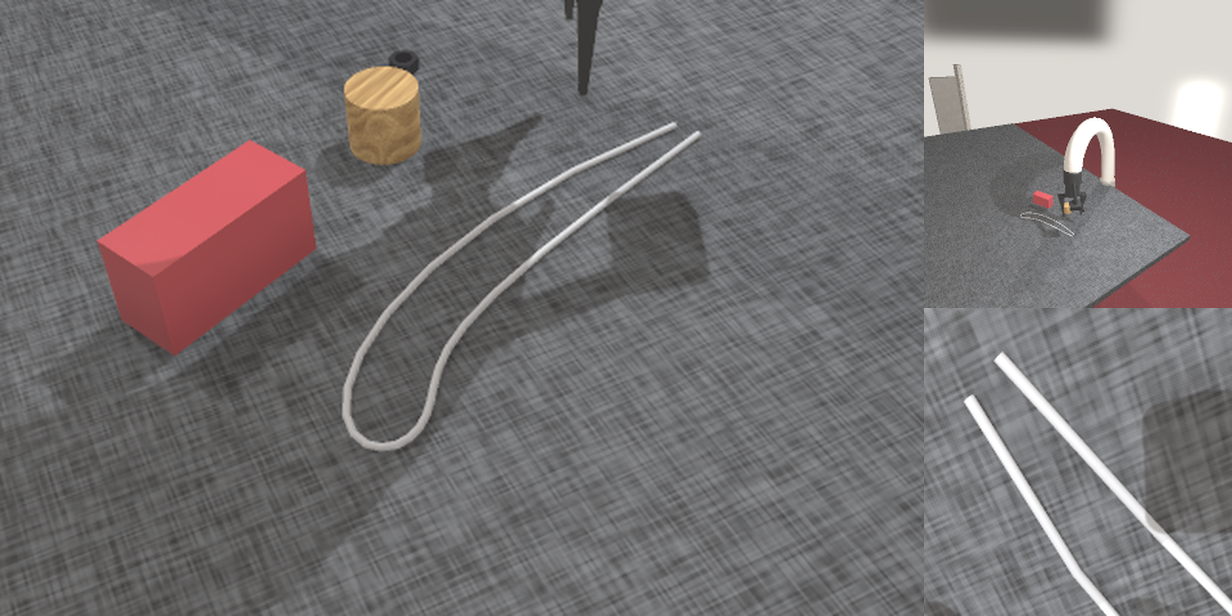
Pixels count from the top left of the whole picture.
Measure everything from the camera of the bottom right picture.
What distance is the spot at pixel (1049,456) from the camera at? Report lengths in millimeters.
152 millimeters
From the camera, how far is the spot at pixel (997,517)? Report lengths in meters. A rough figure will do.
0.15 meters
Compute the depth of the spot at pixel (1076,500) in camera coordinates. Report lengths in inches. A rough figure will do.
6 inches
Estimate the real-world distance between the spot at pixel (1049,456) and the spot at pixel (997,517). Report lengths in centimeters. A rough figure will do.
3 centimeters
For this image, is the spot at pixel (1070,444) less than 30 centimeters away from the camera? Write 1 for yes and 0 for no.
1
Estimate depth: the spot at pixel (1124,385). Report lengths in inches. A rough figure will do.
6 inches
